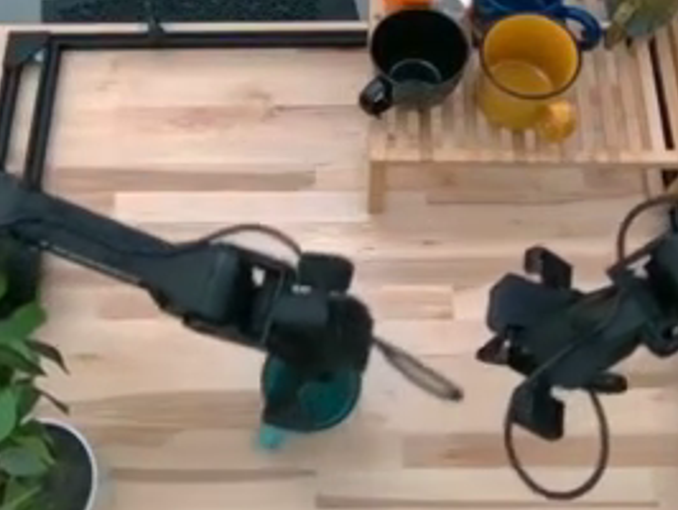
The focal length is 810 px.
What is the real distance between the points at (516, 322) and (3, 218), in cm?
43.5
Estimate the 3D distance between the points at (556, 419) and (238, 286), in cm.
30.5
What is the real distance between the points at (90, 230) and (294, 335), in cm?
19.7
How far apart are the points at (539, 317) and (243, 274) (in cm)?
26.4
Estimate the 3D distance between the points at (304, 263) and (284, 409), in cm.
15.1
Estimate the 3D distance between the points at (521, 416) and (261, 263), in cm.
26.3
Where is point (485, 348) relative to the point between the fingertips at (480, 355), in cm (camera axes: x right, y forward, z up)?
0.3, -1.2, 1.1
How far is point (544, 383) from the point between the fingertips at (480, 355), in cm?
10.4
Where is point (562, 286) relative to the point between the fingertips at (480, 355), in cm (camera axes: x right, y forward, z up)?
7.4, -3.6, 7.6
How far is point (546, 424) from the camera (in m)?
0.708
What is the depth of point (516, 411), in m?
0.711
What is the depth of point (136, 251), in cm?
68.2
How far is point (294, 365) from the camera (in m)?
0.834
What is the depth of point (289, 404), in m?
0.812
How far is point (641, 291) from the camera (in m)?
0.649
